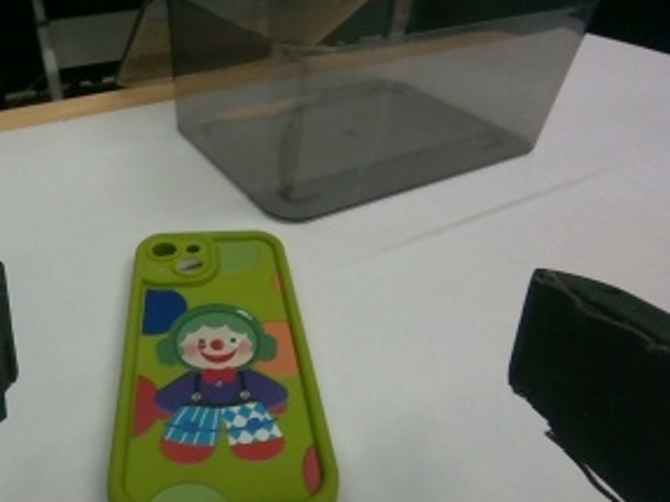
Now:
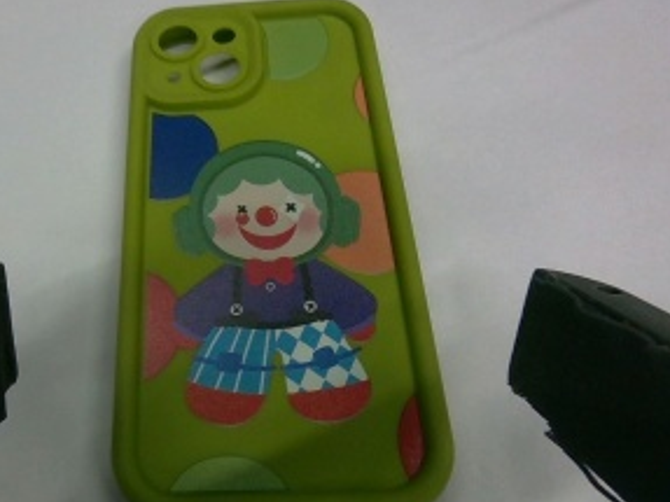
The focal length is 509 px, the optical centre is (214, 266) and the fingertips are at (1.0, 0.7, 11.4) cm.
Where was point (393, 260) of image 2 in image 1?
[298, 369]
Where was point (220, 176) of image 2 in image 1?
[188, 323]
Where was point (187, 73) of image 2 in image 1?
[169, 267]
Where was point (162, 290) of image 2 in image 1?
[147, 385]
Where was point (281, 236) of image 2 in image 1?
[226, 356]
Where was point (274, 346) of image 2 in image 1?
[221, 417]
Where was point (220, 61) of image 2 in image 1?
[190, 262]
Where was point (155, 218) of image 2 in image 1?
[144, 345]
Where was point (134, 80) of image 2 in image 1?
[135, 270]
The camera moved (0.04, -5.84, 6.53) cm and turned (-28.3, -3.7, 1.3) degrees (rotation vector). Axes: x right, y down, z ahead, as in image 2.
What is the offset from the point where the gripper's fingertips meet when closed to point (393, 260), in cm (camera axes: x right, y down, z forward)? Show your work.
Match in image 1: (298, 369)
Lens distortion: small
With the camera's turn undone = (298, 369) rotated by (28.3, 3.7, -1.3) degrees = (335, 109)
Disparity in y = 109 - 260 = -151 px
Pixels from centre = 109 - 266 = -157 px
Depth = (focal length * move down - pixels from centre * move ahead) / disparity = (509 * (-5.84) - (-157) * 6.53) / (-151) = (-2972.56 - (-1025.21)) / (-151) = -1947.35 / (-151) = 12.9 cm
Right of the camera = (x - centre x) * depth / focal length = (393 - 214) * 12.9 / 509 = 4.5 cm
Down from the camera = (y - centre y) * depth / focal length = (260 - 266) * 12.9 / 509 = -0.2 cm
Offset = (right, down, depth) - fingertips = (4.5, -0.2, 12.9) - (1.0, 0.7, 11.4) = (3.5, -0.9, 1.5) cm
Would closing now pinch that exact spot? no
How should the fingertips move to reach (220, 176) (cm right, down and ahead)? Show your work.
Match in image 1: (188, 323)
Lens distortion: small
With the camera's turn undone = (188, 323) rotated by (28.3, 3.7, -1.3) degrees = (219, 62)
Disparity in y = 62 - 176 = -114 px
Pixels from centre = 62 - 266 = -204 px
Depth = (focal length * move down - pixels from centre * move ahead) / disparity = (509 * (-5.84) - (-204) * 6.53) / (-114) = (-2972.56 - (-1332.12)) / (-114) = -1640.44 / (-114) = 14.4 cm
Right of the camera = (x - centre x) * depth / focal length = (220 - 214) * 14.4 / 509 = 0.2 cm
Down from the camera = (y - centre y) * depth / focal length = (176 - 266) * 14.4 / 509 = -2.5 cm
Offset = (right, down, depth) - fingertips = (0.2, -2.5, 14.4) - (1.0, 0.7, 11.4) = (-0.8, -3.2, 3.0) cm
Would closing now pinch that exact spot? no
